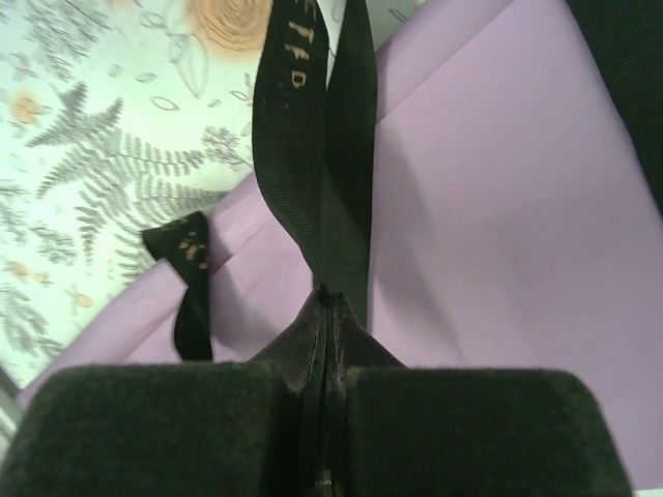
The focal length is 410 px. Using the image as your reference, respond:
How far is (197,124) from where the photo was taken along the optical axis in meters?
0.192

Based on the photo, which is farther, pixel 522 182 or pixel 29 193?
pixel 29 193

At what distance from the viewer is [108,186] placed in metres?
0.211

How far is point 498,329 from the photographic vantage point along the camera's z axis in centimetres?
17.6

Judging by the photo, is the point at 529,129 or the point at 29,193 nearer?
the point at 529,129

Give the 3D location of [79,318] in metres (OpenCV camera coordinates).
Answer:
(-0.156, 0.044, 0.248)

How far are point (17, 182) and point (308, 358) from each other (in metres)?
0.221

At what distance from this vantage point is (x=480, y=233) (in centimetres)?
15.9

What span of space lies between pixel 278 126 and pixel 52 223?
0.162m

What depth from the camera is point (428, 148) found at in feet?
0.494

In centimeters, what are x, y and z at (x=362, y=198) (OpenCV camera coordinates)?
(1.1, -1.9, 15.6)

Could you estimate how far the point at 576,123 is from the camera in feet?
0.456

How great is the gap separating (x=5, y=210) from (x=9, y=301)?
0.063 meters

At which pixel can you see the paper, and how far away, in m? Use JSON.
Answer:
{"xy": [497, 207], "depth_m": 0.155}

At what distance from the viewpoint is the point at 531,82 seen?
0.450 ft

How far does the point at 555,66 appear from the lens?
0.441 ft

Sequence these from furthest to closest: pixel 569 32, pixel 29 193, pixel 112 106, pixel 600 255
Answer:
pixel 29 193 → pixel 112 106 → pixel 600 255 → pixel 569 32

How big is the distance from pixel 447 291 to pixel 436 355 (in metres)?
0.034
